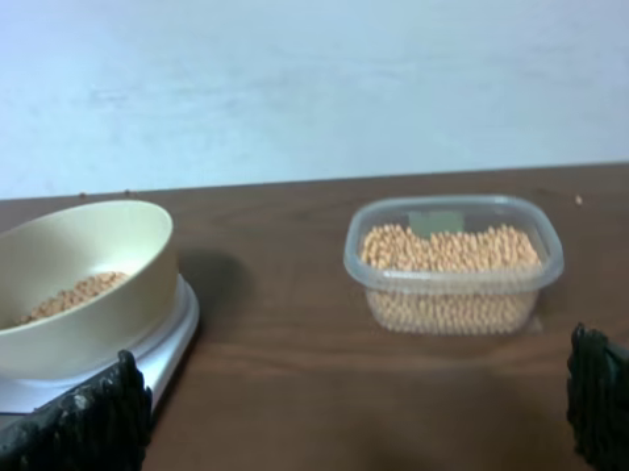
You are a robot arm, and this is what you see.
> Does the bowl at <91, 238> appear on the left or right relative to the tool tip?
For the bowl at <91, 238>, it's left.
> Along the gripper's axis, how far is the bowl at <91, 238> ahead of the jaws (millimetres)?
I'd say 275 mm.
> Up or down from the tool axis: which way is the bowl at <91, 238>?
Move the gripper down.
